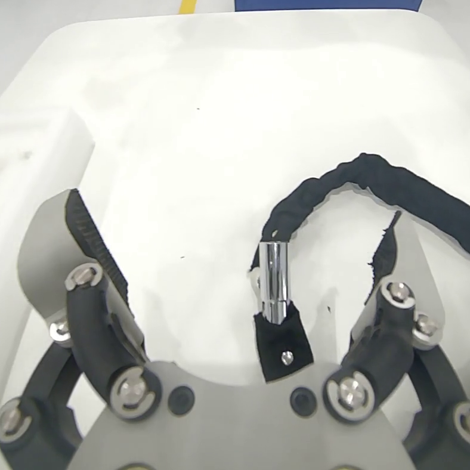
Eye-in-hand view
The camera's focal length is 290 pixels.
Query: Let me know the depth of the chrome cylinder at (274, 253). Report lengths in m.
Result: Around 0.172 m.
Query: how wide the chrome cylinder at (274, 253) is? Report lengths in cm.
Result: It measures about 1.7 cm.
